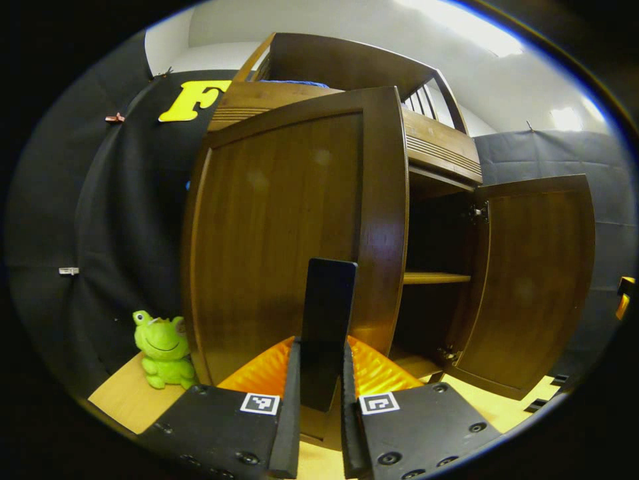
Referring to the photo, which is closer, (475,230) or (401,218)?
(401,218)

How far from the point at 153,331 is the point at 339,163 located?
18.85 inches

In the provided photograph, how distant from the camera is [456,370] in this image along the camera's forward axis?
340mm

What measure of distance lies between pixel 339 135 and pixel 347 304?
15.5 cm

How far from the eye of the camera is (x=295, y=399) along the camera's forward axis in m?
0.068

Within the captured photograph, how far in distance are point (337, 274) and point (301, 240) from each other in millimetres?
67

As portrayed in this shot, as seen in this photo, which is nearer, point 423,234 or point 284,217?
point 284,217

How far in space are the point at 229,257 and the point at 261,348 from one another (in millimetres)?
116

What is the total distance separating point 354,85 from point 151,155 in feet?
2.829

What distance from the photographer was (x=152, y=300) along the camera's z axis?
1.917ft

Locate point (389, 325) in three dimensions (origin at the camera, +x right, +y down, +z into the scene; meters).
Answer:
(0.053, 0.073, 0.143)

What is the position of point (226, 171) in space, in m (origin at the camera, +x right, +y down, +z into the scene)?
(-0.110, -0.094, 0.225)

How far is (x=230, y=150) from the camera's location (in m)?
0.225

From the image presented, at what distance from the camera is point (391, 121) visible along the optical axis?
0.480ft

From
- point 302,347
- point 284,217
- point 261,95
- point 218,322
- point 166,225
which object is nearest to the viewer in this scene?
point 302,347

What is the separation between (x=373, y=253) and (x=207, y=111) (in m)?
0.926

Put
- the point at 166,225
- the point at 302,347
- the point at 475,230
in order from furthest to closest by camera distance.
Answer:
the point at 166,225
the point at 475,230
the point at 302,347

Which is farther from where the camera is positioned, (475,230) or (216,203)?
(475,230)

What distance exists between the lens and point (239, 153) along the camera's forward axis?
21.7 cm

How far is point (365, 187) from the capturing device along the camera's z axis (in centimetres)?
15.6

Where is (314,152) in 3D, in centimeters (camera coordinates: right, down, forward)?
(-0.4, -8.9, 17.6)

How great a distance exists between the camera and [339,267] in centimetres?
11.6

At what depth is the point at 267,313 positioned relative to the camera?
0.617ft
